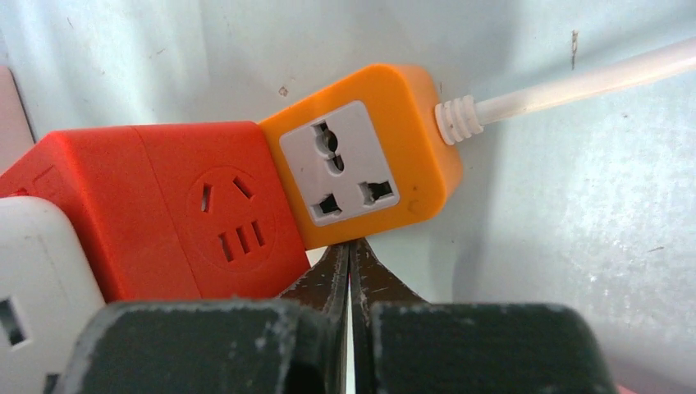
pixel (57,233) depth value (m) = 0.064
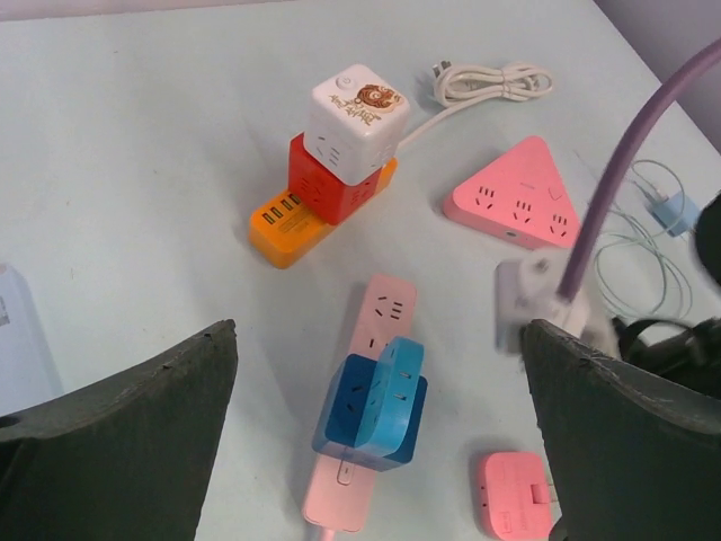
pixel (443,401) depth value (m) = 0.415
